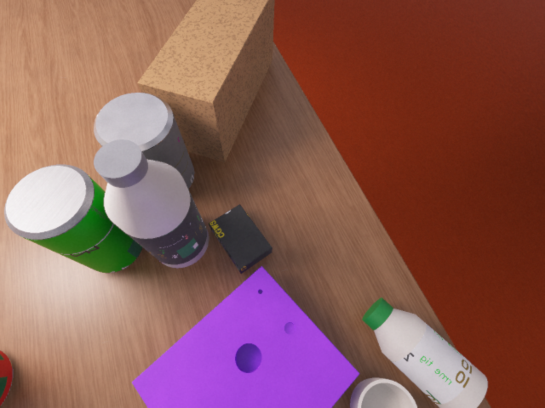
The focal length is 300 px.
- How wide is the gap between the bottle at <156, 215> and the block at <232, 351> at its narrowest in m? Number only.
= 0.06
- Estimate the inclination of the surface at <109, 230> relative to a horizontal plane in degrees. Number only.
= 90
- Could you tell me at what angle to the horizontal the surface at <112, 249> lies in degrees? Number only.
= 90
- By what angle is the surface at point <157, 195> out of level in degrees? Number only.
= 61
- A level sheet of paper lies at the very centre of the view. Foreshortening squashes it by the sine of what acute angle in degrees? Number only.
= 65
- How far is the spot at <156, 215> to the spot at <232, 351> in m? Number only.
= 0.14
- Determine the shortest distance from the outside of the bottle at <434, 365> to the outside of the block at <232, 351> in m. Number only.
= 0.03
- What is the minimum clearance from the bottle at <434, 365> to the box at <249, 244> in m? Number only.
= 0.12
